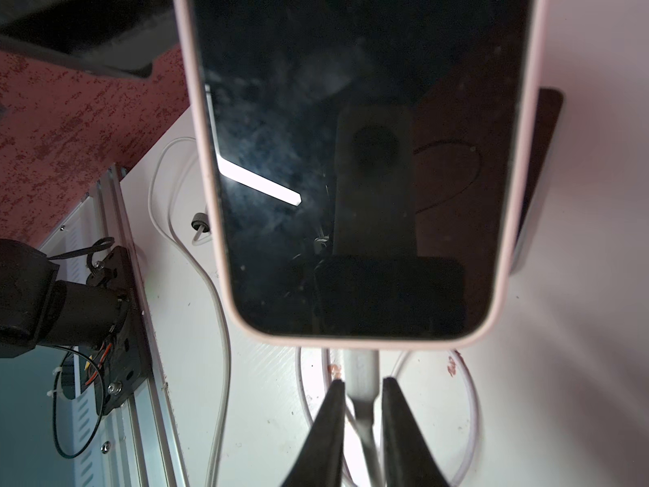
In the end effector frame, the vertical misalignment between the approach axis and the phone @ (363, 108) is three inches up.
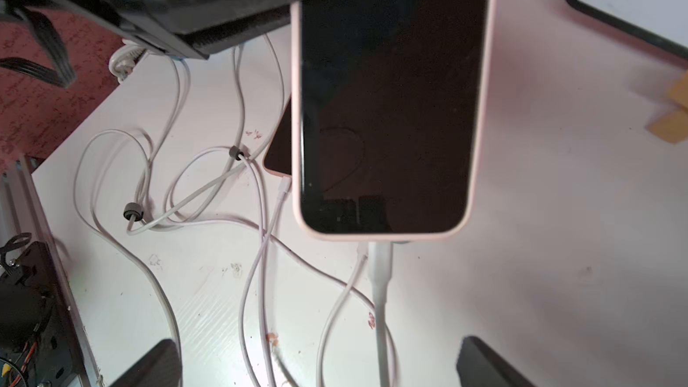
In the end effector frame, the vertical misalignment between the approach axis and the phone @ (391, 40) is three inches up.
